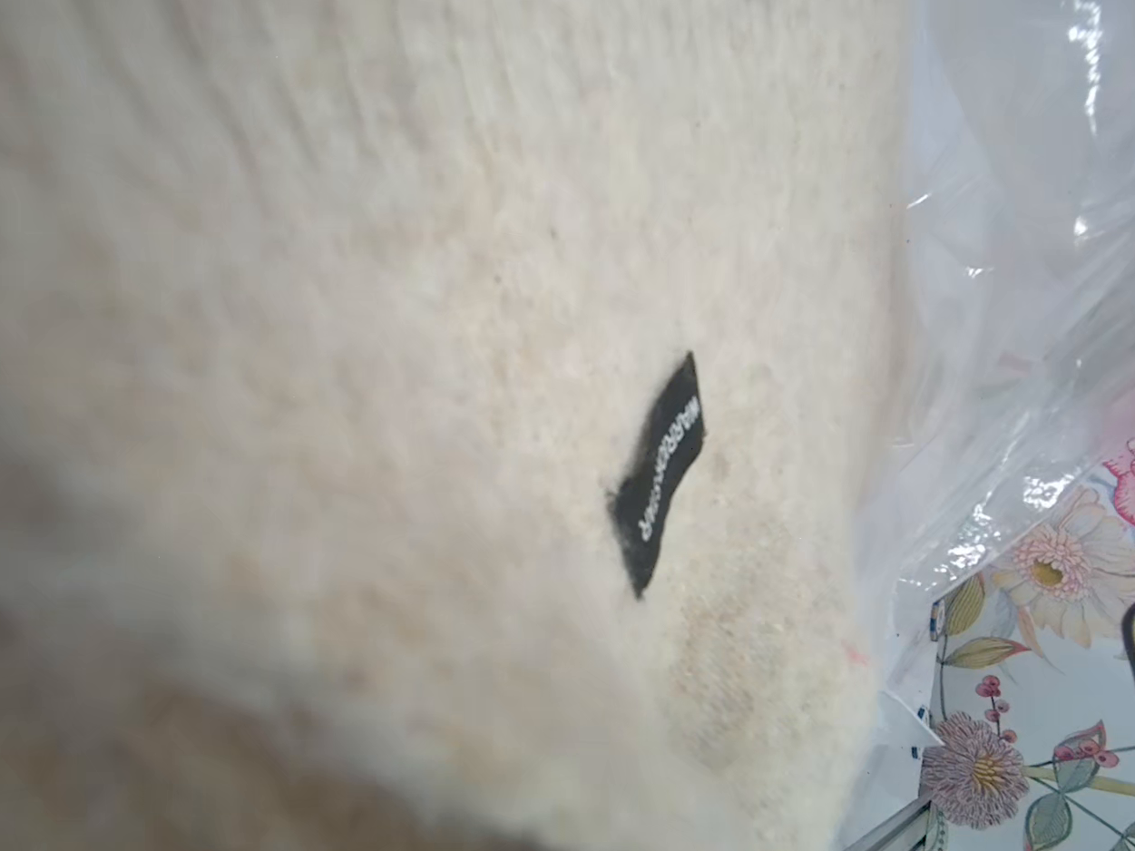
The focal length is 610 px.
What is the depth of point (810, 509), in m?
0.17
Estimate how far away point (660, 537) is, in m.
0.12
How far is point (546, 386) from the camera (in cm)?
8.9
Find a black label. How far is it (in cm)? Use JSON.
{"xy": [674, 430], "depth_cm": 12.1}
